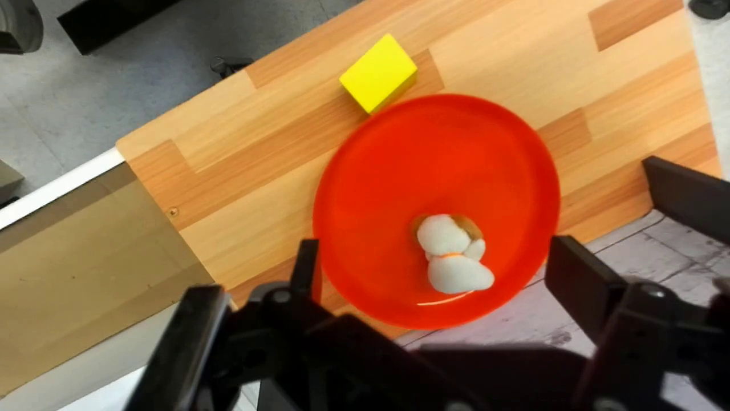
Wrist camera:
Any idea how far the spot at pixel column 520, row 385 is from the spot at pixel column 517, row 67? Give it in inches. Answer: Just about 10.3 inches.
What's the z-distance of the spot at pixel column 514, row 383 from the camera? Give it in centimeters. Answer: 8.7 centimeters, roughly.
